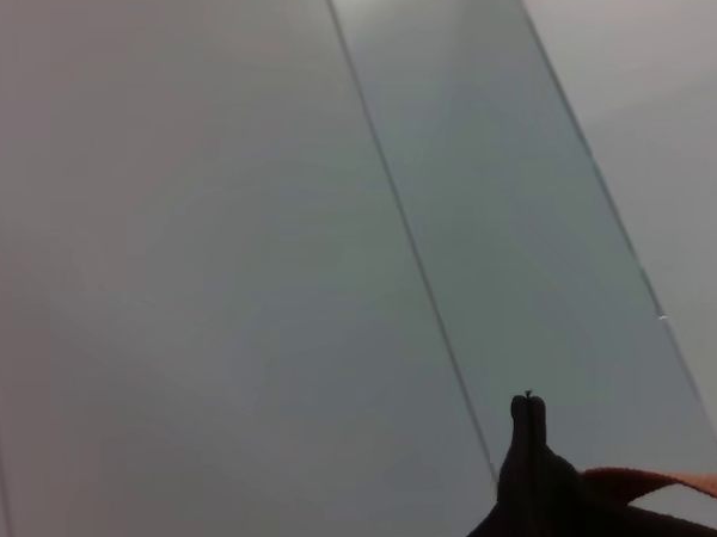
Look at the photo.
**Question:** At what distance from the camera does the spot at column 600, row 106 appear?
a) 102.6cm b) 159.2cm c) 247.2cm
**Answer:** a) 102.6cm

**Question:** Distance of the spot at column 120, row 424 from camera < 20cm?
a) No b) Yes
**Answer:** a) No

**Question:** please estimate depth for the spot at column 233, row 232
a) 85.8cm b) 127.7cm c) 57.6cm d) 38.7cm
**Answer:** c) 57.6cm

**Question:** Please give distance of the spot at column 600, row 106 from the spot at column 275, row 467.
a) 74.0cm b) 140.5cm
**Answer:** a) 74.0cm

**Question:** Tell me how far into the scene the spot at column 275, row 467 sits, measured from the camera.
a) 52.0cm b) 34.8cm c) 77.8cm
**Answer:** a) 52.0cm

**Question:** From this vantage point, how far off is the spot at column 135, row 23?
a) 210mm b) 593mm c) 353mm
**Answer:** b) 593mm

